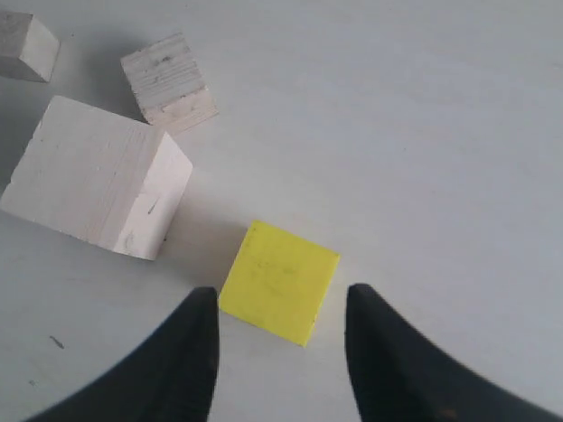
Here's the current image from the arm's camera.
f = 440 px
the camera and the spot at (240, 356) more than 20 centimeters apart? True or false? True.
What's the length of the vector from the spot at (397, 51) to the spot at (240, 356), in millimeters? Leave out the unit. 269
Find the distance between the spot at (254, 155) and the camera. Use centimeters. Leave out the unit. 35.3
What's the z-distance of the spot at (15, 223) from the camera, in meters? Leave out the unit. 0.353
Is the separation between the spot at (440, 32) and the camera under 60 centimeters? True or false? True.
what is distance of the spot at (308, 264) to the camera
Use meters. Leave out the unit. 0.277
